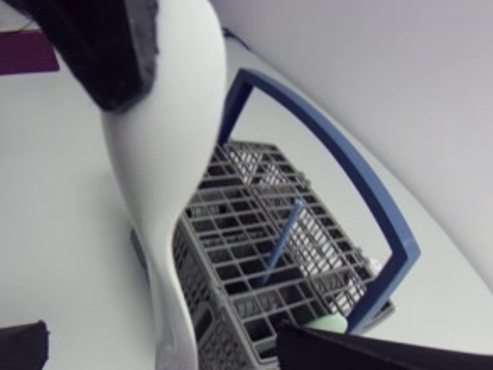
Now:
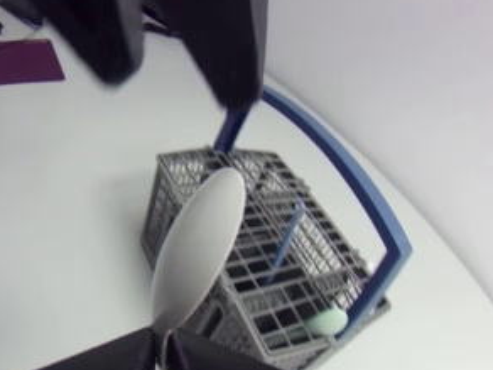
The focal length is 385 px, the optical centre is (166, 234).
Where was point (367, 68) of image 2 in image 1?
[371, 60]
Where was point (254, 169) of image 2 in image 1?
[251, 162]
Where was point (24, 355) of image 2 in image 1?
hidden
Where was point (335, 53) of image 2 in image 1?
[338, 45]
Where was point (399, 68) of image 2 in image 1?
[404, 61]
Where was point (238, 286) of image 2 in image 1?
[229, 288]
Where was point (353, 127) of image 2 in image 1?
[357, 121]
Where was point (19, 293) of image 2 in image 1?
[4, 293]
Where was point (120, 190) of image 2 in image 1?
[113, 184]
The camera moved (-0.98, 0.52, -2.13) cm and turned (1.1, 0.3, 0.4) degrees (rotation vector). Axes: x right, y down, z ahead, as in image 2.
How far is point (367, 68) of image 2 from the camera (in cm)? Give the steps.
In image 1: (371, 60)
Lens distortion: too large to triangulate
Estimated depth ≈ 69.6 cm
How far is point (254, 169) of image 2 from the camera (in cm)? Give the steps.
In image 1: (251, 162)
Lens distortion: small
Without the rotation = (251, 162) rotated by (-1.1, -0.3, -0.4) degrees = (248, 169)
Shift in x = 248 - 254 = -6 px, too small to triangulate
Estimated depth ≈ 40.1 cm
